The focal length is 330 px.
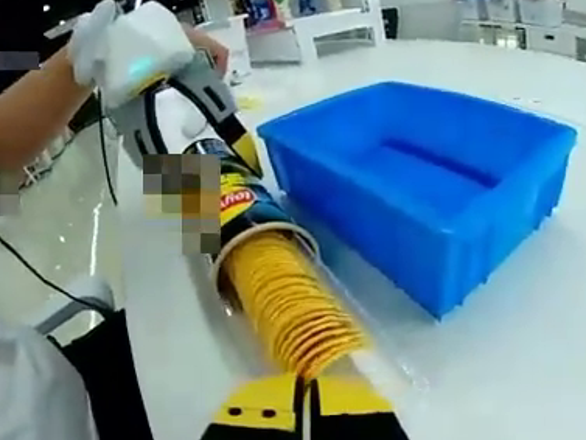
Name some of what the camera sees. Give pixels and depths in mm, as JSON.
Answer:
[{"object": "chips", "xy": [289, 307], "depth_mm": 139}]

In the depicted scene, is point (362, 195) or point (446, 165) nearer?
point (362, 195)

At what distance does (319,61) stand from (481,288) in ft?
3.306

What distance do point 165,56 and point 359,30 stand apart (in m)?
1.254

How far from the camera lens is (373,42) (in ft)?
3.760

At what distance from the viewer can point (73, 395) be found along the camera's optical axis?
0.775 ft

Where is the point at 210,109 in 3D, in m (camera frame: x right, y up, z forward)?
(-0.072, 0.095, 0.266)

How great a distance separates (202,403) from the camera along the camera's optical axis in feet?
0.541

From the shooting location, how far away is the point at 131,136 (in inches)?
10.00

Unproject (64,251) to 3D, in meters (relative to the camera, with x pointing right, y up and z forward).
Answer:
(-1.878, -0.256, 2.203)

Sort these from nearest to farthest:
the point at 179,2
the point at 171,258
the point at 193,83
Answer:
1. the point at 193,83
2. the point at 171,258
3. the point at 179,2

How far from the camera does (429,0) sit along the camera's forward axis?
214.1 centimetres

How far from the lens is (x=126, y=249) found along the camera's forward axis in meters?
0.327

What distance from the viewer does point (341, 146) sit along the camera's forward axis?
1.133 feet

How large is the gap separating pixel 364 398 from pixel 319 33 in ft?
3.818

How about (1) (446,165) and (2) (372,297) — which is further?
(1) (446,165)

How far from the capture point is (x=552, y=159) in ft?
0.490

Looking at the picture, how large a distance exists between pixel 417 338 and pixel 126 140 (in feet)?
0.893
